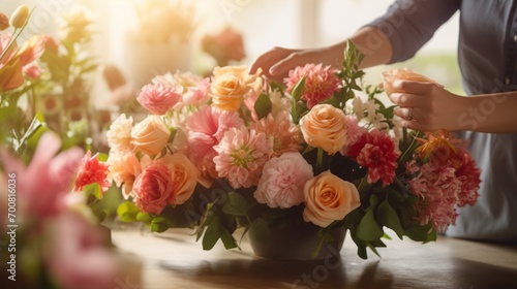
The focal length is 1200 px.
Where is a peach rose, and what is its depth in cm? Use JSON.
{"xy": [402, 76], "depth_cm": 167.2}
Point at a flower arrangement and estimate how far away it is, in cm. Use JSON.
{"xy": [283, 157], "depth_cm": 156.5}
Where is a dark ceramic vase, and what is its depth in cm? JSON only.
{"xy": [296, 243], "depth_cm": 166.4}
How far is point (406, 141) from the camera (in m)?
1.646
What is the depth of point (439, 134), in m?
1.646
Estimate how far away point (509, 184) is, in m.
2.004
